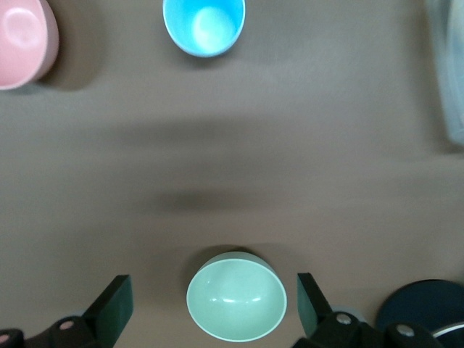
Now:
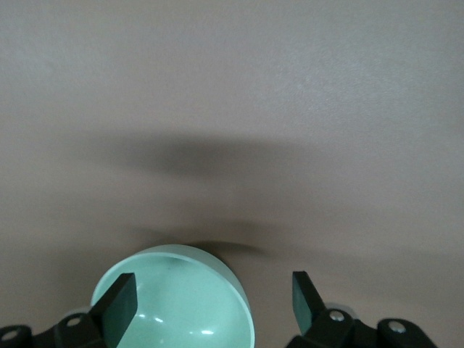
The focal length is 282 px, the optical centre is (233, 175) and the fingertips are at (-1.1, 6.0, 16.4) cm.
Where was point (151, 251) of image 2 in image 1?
[211, 260]
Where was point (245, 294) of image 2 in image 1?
[276, 271]
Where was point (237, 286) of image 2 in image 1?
[271, 267]
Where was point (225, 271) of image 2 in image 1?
[261, 260]
